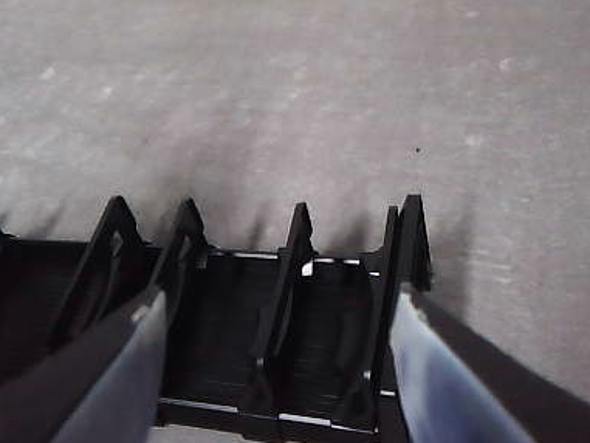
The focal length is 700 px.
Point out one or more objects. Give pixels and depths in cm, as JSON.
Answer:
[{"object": "rack", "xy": [239, 326], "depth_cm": 43.4}]

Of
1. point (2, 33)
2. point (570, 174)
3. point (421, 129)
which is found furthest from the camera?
point (2, 33)

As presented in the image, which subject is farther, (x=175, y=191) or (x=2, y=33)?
(x=2, y=33)

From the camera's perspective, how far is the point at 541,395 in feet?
0.30

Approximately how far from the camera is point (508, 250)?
0.44m

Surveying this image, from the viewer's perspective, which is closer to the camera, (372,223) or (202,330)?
(202,330)

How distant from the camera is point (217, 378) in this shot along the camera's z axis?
412 millimetres

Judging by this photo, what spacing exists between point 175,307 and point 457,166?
21.7cm

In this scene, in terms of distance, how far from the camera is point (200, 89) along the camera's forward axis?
0.61 metres

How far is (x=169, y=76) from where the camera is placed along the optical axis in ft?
2.05

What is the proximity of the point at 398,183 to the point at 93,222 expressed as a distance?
0.23 metres

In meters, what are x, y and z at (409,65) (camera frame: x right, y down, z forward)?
(0.094, -0.128, 0.567)

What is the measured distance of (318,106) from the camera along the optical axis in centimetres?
56.1

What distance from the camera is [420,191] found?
0.48 meters

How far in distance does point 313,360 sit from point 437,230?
122 mm

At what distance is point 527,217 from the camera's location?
0.45m

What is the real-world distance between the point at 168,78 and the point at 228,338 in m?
0.29

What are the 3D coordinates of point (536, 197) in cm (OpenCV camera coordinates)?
(15.8, -1.6, 46.2)
